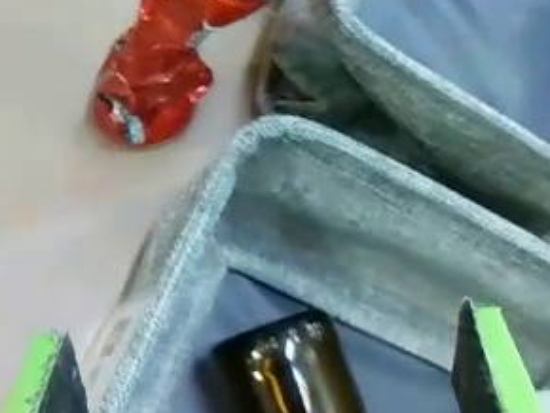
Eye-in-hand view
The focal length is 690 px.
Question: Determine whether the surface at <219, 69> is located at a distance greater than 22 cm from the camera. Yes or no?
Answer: Yes

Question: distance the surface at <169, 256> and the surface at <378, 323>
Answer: 13.7 cm

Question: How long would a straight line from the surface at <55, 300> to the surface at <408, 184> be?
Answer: 16.0 cm

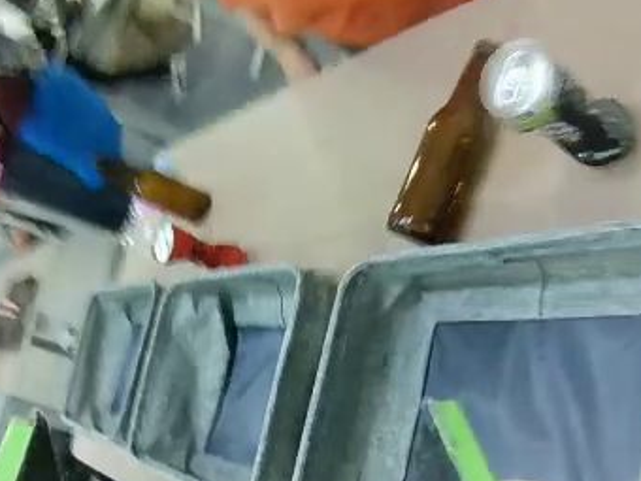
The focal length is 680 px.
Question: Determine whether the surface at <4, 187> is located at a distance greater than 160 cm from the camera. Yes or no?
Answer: Yes

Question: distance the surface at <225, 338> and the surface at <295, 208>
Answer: 17.9 cm

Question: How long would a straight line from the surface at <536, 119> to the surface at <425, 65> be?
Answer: 32.1 cm

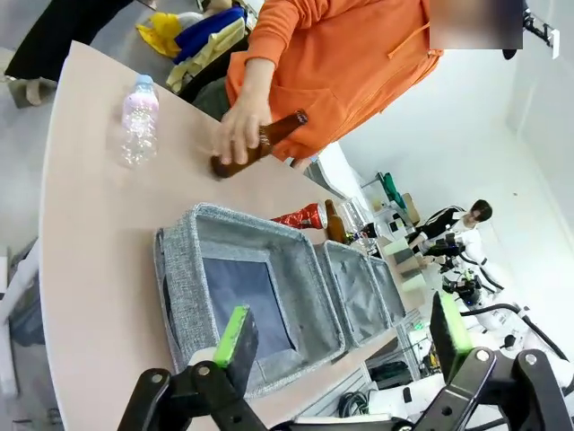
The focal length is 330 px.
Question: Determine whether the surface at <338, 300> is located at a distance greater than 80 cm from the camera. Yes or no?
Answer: No

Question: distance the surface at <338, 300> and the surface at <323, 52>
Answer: 57.7 cm

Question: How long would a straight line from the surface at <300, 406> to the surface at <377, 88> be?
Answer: 76.9 cm

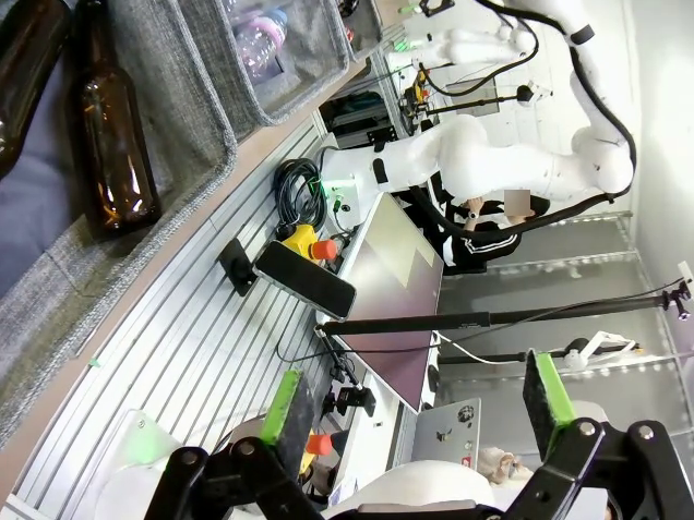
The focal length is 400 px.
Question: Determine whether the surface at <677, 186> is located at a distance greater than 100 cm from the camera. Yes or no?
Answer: Yes

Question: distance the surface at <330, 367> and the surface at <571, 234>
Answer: 333.3 cm

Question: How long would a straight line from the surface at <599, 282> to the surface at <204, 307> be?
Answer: 324.9 cm

